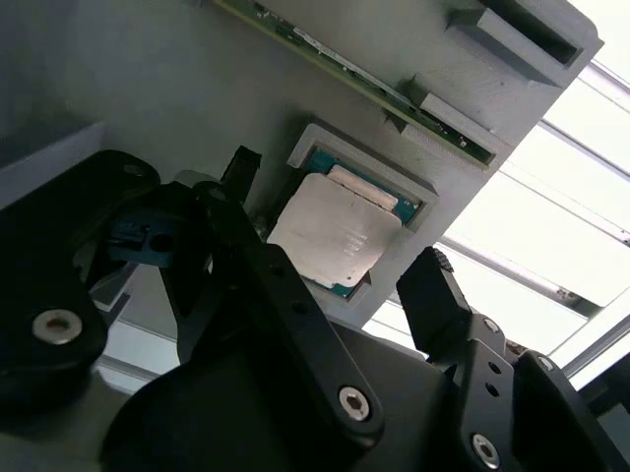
| pixel column 588, row 166 vs pixel column 230, row 342 nearer | Pixel column 230, row 342 |
| Distance (pixel column 588, row 166, pixel column 387, row 337) | 122 millimeters |
| pixel column 253, row 118 depth value | 145 millimeters |
| distance pixel column 436, row 170 to pixel column 589, row 103 | 63 millimeters |
| pixel column 431, row 281 range from camera | 141 millimeters |
| d(pixel column 253, row 118, pixel column 431, row 281) | 89 millimeters |
| range delta pixel column 387, row 337 minus pixel column 589, row 103 | 62 millimeters |
| pixel column 436, row 170 depth | 153 millimeters |
